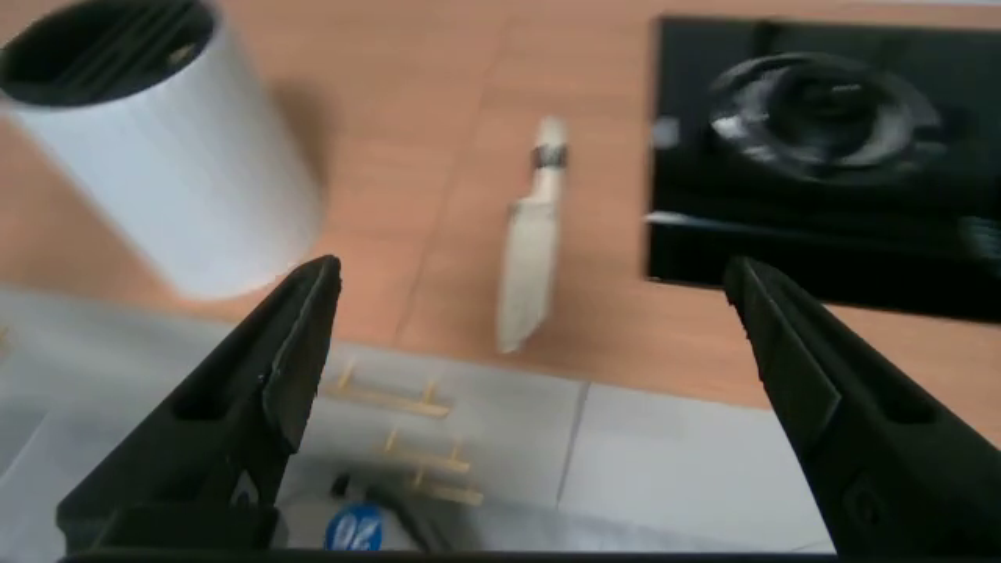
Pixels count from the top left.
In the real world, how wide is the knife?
0.044 m
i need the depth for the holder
0.335 m
